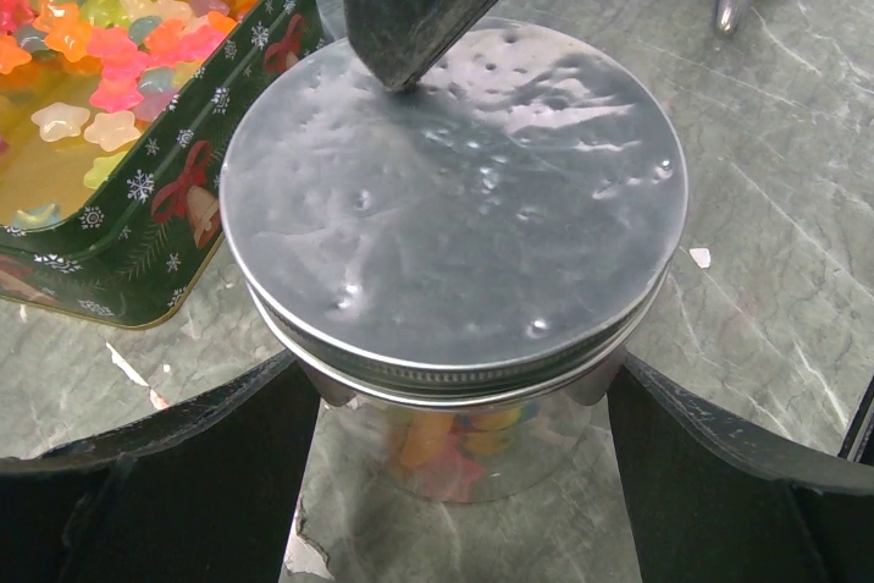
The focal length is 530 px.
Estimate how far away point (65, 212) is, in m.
0.200
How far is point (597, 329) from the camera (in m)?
0.079
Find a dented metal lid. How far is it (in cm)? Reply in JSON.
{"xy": [460, 208], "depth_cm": 8.8}
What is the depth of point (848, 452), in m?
0.171
